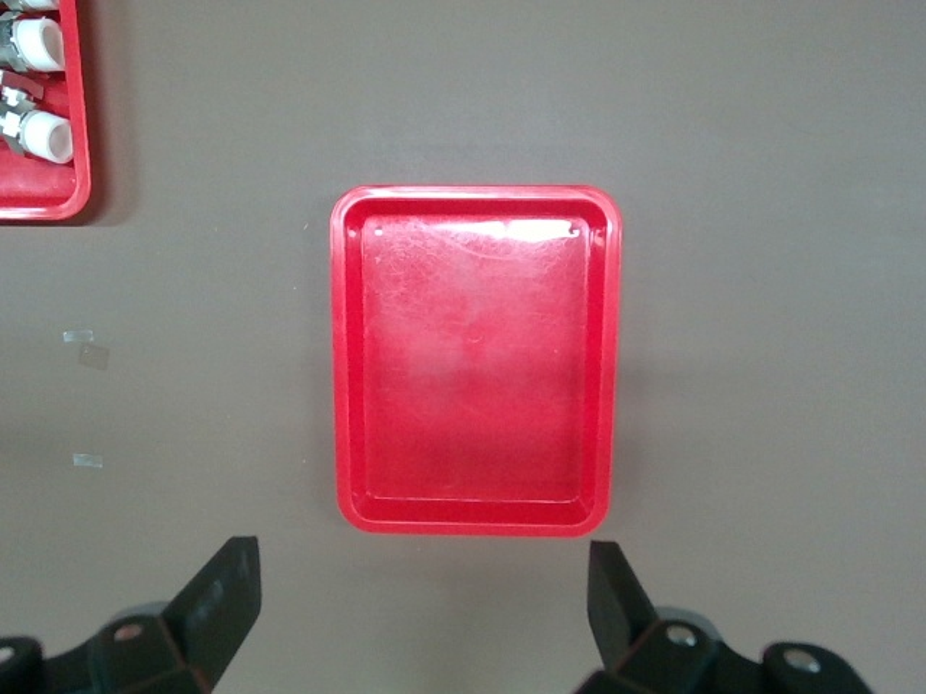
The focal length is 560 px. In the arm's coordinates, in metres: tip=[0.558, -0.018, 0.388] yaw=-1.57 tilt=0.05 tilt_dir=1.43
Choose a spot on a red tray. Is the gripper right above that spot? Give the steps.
Red tray: pixel (478, 378)
Spot straight below the gripper: (470, 366)
Gap right in the picture ≈ 0.008 m
Gap up in the picture ≈ -0.012 m
Picture right, in the arm's axes = (cos(yaw), sin(yaw)) = (cos(-1.57), sin(-1.57)) = (0.001, -1.000)
Picture up, in the arm's axes = (-sin(yaw), cos(yaw)) = (1.000, 0.001)
Move = gap right × picture right + gap up × picture up = 0.008 × (0.001, -1.000) + (-0.012) × (1.000, 0.001) = (-0.012, -0.008) m
New position = tip + move = (0.558, -0.018) + (-0.012, -0.008) = (0.546, -0.026) m
Distance to move = √((-0.012)² + (-0.008)²) = 0.014 m
Lined up (within 0.02 m)? 0.014 < 0.02, so yes
